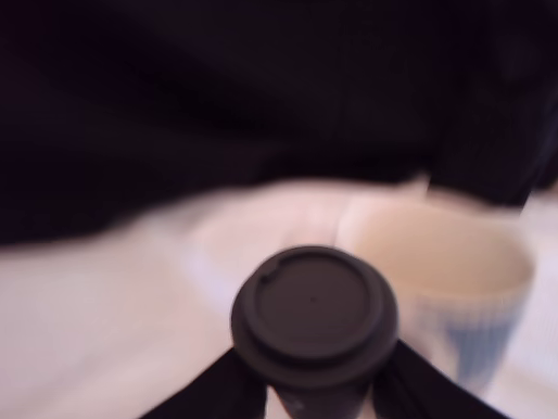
Input: If you measured from the camera, would pixel (489, 169) or pixel (496, 418) be closer?
Output: pixel (496, 418)
Input: I'm trying to tell which is farther from the camera, pixel (383, 413) or pixel (520, 211).
Output: pixel (520, 211)
Input: Straight-line distance, pixel (496, 418) to pixel (383, 413)? In centimetres, please. Round it.
Output: 3
Input: In this picture, how far from the camera is pixel (555, 250)? In centimetres, please. Round it.
Output: 35
